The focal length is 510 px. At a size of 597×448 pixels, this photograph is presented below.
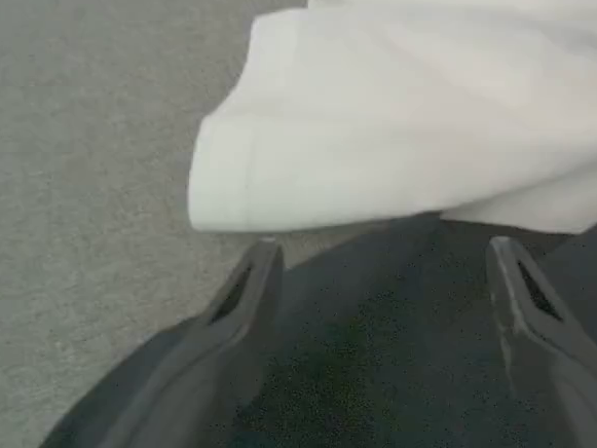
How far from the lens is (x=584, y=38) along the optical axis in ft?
0.478

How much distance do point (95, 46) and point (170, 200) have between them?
0.101m

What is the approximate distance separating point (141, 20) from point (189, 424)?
8.94 inches

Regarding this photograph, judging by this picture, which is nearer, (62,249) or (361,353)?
(361,353)

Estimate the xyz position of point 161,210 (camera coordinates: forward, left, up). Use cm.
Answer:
(18.9, 4.7, 0.5)

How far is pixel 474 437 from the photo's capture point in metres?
0.139

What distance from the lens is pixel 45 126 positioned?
218 millimetres

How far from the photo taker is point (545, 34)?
0.148 metres

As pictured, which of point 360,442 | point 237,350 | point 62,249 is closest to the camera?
point 237,350

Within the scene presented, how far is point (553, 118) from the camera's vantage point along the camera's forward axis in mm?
150

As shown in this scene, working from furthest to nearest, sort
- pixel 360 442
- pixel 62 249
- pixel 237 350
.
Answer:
pixel 62 249, pixel 360 442, pixel 237 350

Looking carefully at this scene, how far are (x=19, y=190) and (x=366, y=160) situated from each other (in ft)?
0.427

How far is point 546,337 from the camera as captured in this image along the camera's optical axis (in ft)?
0.236

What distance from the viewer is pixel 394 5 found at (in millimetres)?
166

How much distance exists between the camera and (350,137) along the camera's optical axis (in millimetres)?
157

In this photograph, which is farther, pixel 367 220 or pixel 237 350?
pixel 367 220

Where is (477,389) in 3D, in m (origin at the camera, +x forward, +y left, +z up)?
(0.142, -0.051, -0.048)

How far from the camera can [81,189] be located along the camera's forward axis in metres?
0.198

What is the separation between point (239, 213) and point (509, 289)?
100 mm

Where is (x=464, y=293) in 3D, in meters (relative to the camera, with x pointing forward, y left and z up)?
(0.156, -0.052, -0.023)

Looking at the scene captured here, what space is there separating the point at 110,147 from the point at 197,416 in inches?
6.21

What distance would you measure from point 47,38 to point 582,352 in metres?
0.264

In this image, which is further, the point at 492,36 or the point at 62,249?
the point at 62,249
